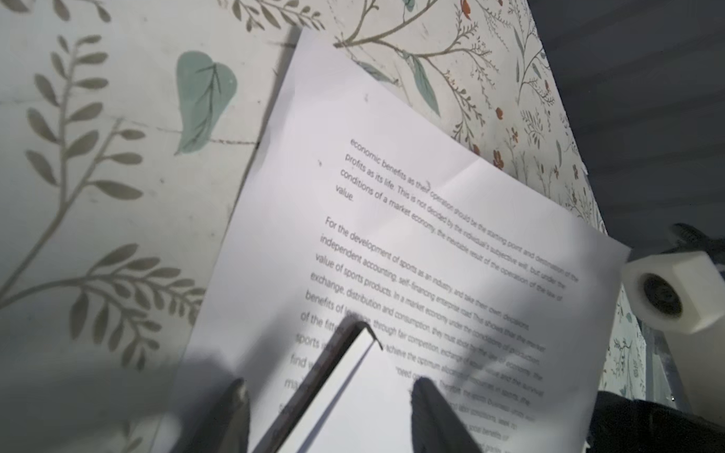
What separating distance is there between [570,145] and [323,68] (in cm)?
35.4

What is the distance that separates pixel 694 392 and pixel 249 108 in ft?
0.778

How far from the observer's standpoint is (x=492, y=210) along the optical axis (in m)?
0.200

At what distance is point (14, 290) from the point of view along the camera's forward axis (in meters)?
0.066

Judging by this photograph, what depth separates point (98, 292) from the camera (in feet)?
0.251

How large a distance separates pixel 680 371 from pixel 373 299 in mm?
162

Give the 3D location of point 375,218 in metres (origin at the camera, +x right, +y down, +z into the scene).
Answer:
(0.005, -0.004, 0.148)

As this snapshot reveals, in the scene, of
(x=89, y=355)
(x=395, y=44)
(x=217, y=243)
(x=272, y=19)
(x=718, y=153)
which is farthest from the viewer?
(x=718, y=153)

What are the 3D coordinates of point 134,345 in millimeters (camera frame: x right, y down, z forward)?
(-54, 26, 81)

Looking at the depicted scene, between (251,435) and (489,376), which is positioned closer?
(251,435)

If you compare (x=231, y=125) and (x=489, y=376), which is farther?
(x=489, y=376)

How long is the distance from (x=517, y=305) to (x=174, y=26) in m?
0.199

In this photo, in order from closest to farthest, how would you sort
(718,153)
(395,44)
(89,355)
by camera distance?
(89,355)
(395,44)
(718,153)

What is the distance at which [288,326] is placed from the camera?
11.3cm

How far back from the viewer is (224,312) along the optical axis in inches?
3.86

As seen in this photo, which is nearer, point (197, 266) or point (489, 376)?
point (197, 266)

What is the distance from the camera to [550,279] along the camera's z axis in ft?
0.708

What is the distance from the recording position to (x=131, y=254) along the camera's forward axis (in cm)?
8.2

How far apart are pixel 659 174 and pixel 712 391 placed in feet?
1.186

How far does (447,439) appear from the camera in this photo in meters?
0.077

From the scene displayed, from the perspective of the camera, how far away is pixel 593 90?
0.441 m

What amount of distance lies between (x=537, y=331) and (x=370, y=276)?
0.118m

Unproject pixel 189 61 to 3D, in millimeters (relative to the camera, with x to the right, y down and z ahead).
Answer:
(-51, -46, 97)
